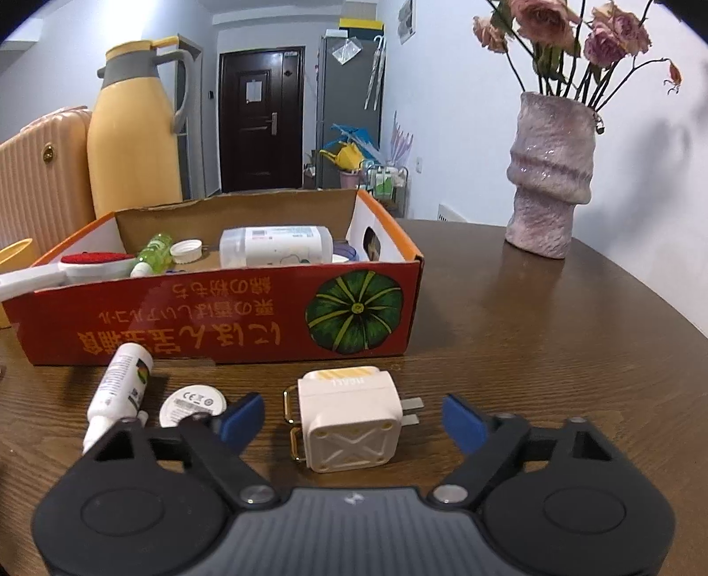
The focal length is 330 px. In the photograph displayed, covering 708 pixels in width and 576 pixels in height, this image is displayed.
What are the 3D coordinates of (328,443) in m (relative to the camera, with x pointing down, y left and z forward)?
(0.052, 0.011, 0.133)

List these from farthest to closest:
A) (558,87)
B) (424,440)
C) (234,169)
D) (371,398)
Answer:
(234,169)
(558,87)
(424,440)
(371,398)

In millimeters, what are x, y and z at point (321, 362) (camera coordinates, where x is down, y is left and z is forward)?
(28, 22, 216)

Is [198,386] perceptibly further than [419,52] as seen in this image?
No

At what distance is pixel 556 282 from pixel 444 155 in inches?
46.75

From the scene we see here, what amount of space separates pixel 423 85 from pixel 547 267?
5.230ft

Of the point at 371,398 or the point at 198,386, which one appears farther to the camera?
the point at 198,386

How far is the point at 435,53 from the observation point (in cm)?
119.2

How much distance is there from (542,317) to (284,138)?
4.51 meters

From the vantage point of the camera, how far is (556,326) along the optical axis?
269 millimetres

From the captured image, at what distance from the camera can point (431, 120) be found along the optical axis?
55.56 inches

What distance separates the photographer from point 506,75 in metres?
0.73

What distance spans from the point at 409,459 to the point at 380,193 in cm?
186.0

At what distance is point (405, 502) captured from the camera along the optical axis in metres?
0.05

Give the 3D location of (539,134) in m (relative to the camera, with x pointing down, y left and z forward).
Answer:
(-0.253, -0.252, 0.345)

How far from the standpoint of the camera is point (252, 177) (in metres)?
4.13

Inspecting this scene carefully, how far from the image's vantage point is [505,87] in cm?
75.4

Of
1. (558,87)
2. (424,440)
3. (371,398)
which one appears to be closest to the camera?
(371,398)

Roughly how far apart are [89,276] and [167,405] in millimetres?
156

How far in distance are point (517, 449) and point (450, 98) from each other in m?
1.51

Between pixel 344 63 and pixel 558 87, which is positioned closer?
pixel 558 87

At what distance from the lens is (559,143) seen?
33.2 centimetres

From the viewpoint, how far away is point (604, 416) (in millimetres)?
174
